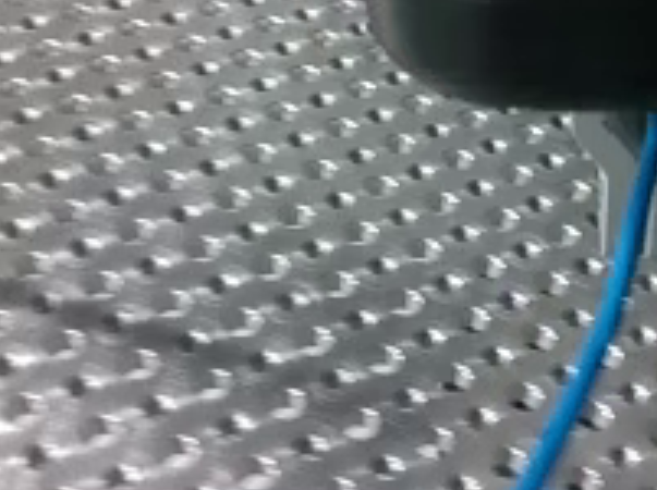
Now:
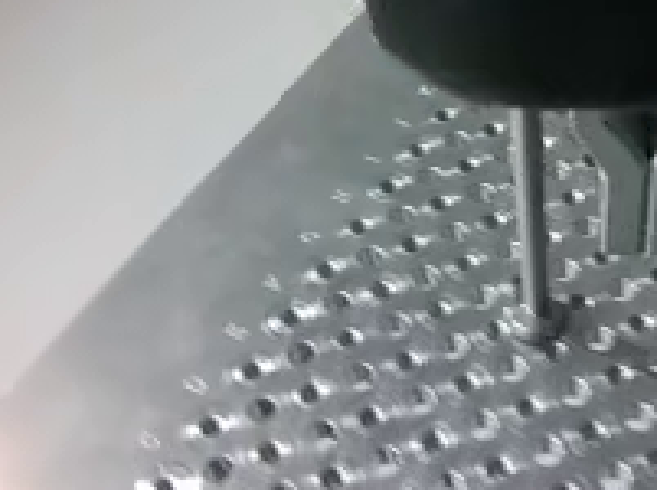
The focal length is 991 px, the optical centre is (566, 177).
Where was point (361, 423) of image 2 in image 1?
out of view
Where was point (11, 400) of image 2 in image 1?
out of view
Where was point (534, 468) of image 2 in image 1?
out of view
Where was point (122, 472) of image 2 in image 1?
out of view
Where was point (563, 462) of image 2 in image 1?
out of view
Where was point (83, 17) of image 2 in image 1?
out of view
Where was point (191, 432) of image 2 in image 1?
out of view
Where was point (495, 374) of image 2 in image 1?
out of view
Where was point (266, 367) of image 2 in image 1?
out of view
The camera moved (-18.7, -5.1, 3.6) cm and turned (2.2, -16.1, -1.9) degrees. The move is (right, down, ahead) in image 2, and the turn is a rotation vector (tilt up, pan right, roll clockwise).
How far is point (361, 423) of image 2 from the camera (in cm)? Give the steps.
Match in image 1: out of view, so can't triangulate
Depth ≈ 28.4 cm
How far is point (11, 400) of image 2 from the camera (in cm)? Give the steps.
Match in image 1: out of view, so can't triangulate
Depth ≈ 28.9 cm
